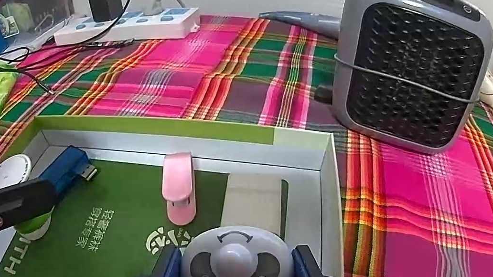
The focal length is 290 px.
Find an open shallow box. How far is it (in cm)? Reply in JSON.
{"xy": [331, 165], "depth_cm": 16.9}
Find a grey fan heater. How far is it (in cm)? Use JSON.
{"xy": [412, 60], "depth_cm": 16.0}
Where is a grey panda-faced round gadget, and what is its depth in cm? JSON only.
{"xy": [236, 275], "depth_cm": 10.3}
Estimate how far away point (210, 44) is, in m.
0.352
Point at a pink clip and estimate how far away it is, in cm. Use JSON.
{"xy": [179, 189], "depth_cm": 16.4}
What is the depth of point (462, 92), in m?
0.154
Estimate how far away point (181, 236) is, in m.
0.171
